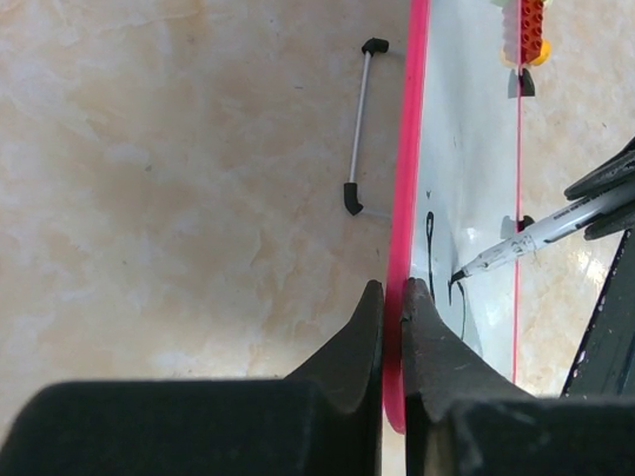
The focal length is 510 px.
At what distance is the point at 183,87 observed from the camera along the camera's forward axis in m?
0.372

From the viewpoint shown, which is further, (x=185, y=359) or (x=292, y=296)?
(x=292, y=296)

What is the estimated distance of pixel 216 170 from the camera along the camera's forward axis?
0.372 metres

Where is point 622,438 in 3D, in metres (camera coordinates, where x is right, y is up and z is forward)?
(0.019, -0.013, 0.030)

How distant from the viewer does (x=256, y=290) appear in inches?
14.52

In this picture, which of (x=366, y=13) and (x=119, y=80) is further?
(x=366, y=13)

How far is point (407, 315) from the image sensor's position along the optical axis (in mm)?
114

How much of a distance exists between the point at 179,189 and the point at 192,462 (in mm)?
341

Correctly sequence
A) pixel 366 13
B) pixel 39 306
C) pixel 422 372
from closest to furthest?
pixel 422 372 < pixel 39 306 < pixel 366 13

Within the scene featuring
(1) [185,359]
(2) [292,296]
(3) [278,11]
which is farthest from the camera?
(3) [278,11]

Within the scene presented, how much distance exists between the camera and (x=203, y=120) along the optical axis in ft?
1.224

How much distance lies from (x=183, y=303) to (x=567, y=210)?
25.4 cm

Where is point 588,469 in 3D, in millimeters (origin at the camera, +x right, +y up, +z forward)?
(17, -14, 29)

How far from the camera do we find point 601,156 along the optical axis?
52.6cm

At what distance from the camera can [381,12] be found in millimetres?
444

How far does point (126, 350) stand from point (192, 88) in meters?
0.181

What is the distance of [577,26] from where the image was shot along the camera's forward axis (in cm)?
54.4

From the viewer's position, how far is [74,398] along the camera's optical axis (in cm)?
3.7

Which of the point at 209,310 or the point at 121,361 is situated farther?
the point at 209,310

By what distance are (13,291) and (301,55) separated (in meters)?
0.253

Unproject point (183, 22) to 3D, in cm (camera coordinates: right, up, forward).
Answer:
(-9.5, 15.4, 37.9)

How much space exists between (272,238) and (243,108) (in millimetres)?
98

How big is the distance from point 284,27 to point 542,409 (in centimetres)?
41.7
